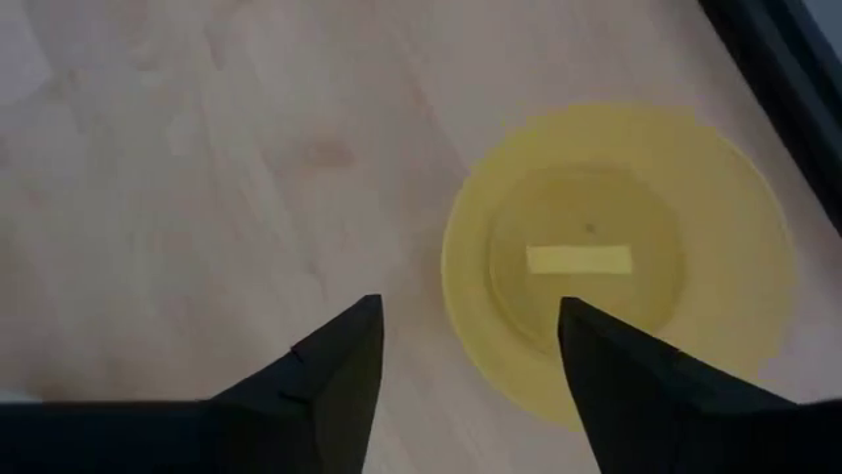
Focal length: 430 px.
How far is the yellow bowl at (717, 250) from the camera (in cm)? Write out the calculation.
Actual span ≈ 15.4 cm
Opposite edges: (444, 298), (780, 216)
Span in the image = √((780 - 444)² + (298 - 216)²) = 346 px
Distance from the camera = focal length × actual span / span in the image = 430 × 15.4 / 346 = 19.1 cm
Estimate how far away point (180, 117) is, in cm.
22.1
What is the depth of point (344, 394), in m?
0.073
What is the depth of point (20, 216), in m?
0.230
